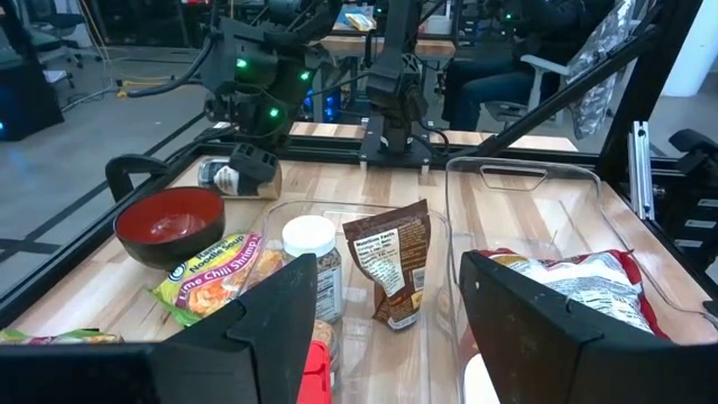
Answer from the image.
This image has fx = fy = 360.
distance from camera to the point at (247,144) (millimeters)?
It's 462 millimeters away.
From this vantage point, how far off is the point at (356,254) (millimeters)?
The camera is 314 millimeters from the point at (356,254).
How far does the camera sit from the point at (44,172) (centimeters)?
That's 242.6 centimeters.
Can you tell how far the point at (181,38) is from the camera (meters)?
4.583 meters, roughly.
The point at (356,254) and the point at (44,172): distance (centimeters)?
I get 301.7 centimeters.
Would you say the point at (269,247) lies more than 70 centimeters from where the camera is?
no
